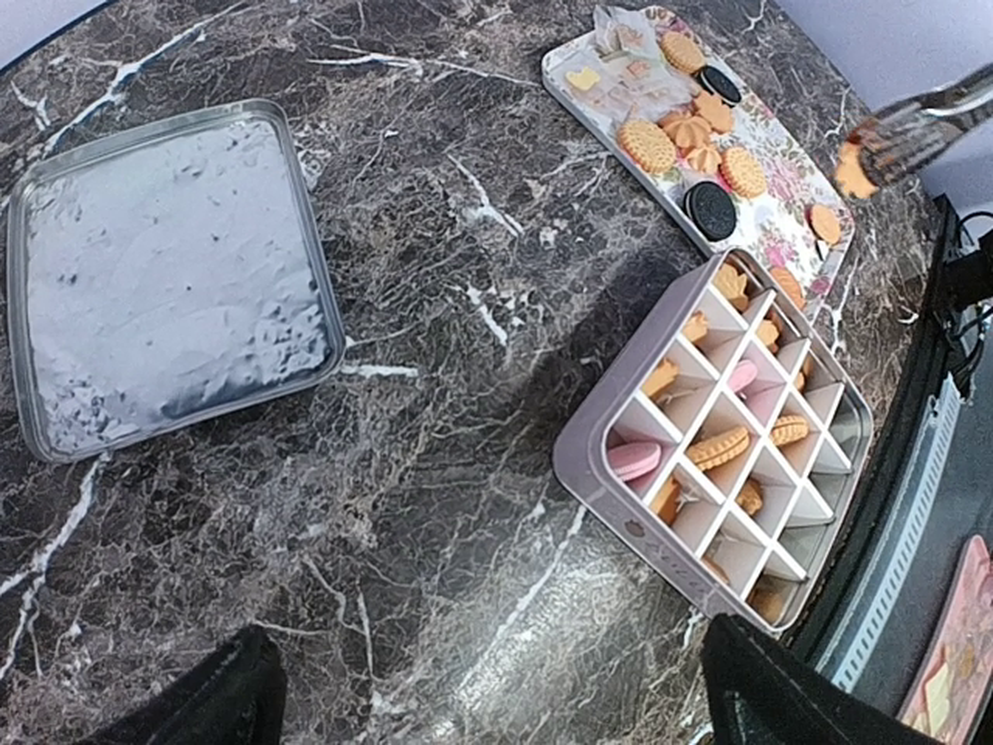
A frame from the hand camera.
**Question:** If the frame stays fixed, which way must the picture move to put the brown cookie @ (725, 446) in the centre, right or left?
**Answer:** left

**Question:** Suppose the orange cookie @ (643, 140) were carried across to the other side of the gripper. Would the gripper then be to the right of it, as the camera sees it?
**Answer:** yes

